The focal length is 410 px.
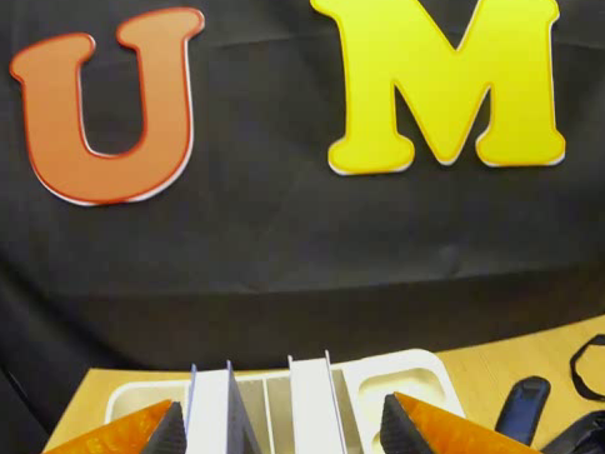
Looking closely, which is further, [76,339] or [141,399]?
[76,339]

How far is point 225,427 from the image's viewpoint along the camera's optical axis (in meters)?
0.228

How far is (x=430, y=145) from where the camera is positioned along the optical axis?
458 millimetres

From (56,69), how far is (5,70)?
9.8cm

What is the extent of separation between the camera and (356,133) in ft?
1.496

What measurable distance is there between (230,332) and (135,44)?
460 millimetres

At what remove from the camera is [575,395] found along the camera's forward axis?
0.409 metres

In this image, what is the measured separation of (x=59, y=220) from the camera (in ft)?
1.604

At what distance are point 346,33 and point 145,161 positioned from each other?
30.6 cm

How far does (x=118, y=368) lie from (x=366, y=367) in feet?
1.567

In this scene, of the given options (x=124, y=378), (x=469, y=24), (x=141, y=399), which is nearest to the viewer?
(x=141, y=399)

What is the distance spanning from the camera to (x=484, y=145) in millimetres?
456

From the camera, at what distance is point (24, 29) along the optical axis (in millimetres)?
392

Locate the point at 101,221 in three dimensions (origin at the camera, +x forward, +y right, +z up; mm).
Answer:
(489, -271, 9)

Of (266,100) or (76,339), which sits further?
(76,339)

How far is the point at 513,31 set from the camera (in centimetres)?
40.4

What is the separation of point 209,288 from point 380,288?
230 mm

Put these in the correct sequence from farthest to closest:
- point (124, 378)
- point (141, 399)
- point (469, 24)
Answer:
point (124, 378), point (469, 24), point (141, 399)

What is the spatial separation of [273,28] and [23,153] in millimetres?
394

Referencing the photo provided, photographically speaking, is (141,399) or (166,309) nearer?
(141,399)

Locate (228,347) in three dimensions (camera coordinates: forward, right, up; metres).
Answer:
(0.547, -0.107, -0.198)

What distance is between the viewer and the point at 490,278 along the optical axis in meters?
0.516

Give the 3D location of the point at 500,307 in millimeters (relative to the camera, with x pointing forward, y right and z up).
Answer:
(536, 300, -135)
